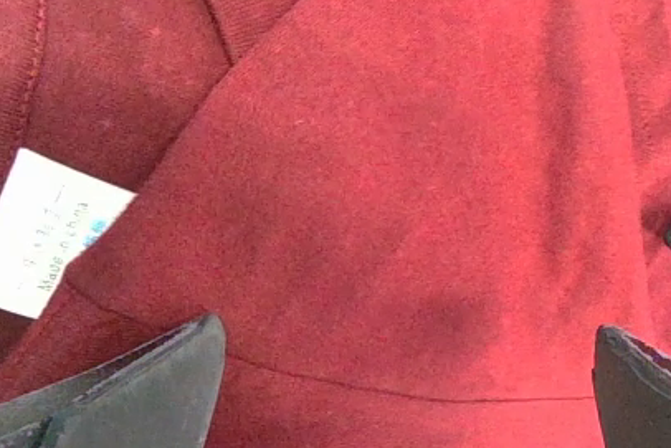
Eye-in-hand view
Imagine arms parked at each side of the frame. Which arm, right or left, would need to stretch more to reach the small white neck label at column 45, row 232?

right

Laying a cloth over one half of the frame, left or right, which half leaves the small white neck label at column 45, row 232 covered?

left

